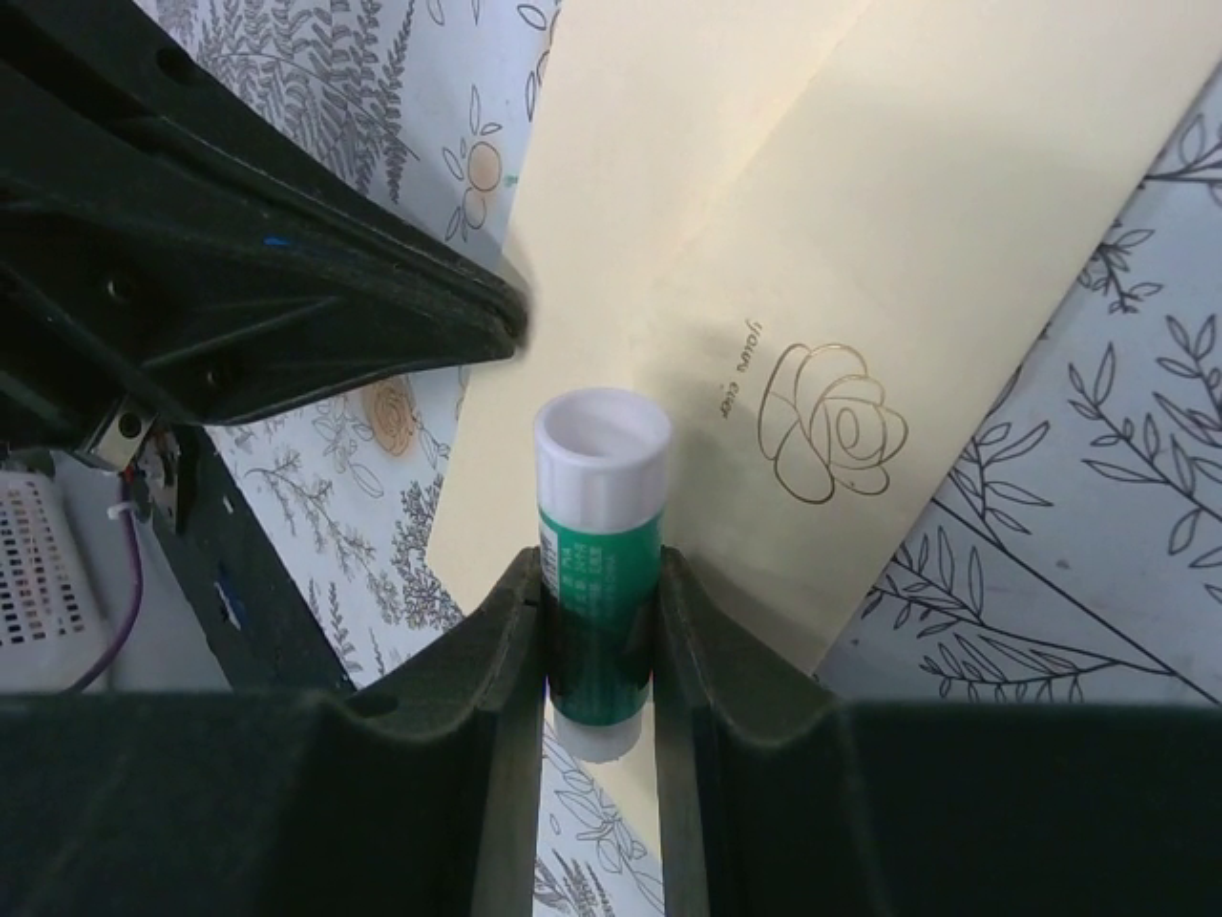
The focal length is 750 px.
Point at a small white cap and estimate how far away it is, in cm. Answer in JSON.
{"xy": [592, 744], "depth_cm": 13.7}
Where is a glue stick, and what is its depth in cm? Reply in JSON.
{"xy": [600, 438], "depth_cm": 10.4}
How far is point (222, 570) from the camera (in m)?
0.374
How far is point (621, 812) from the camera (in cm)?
17.9
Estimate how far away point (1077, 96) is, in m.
0.091
